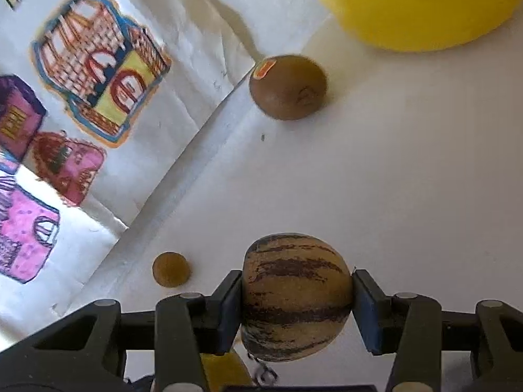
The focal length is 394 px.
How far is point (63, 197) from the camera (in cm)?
25.0
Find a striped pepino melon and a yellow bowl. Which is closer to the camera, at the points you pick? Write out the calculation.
Striped pepino melon: pixel (295, 296), depth ≈ 12.0 cm
Yellow bowl: pixel (431, 3), depth ≈ 20.8 cm
Comparison: 12.0 < 20.8
Answer: striped pepino melon
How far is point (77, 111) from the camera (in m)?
0.242
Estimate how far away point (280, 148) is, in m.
0.302
